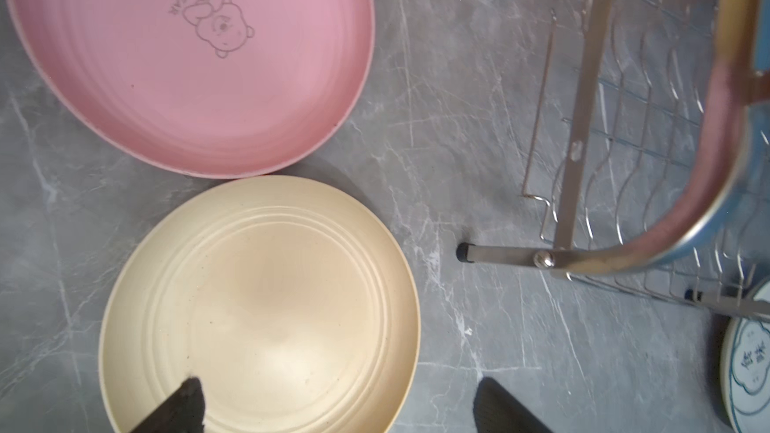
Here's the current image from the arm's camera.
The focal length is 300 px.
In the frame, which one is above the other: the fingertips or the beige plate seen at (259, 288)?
The beige plate seen at (259, 288).
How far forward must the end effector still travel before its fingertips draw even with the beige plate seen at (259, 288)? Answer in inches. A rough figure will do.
4 in.
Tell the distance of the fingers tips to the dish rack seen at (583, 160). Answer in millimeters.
193 mm.
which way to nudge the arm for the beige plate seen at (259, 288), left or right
Left.
